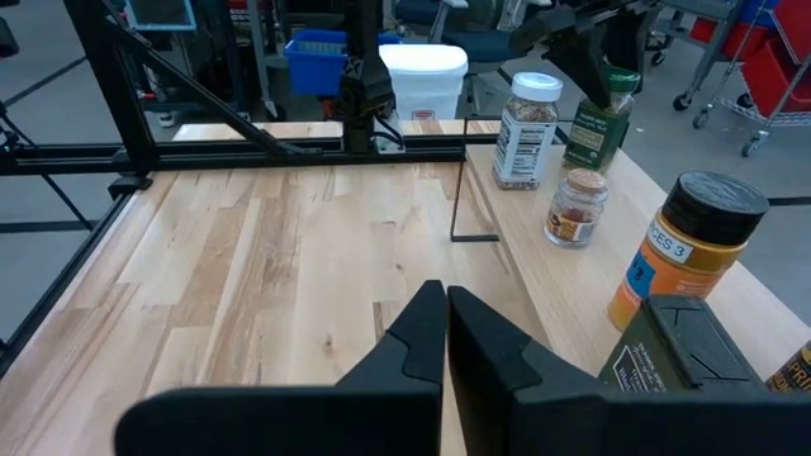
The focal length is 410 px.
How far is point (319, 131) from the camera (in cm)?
85.3
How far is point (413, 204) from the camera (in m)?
0.657
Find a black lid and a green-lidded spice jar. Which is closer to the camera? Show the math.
Black lid: at (716, 208), depth ≈ 21.3 cm
Green-lidded spice jar: at (601, 124), depth ≈ 42.2 cm
Depths: 21.3 < 42.2
Closer: black lid
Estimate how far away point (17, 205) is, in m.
1.853
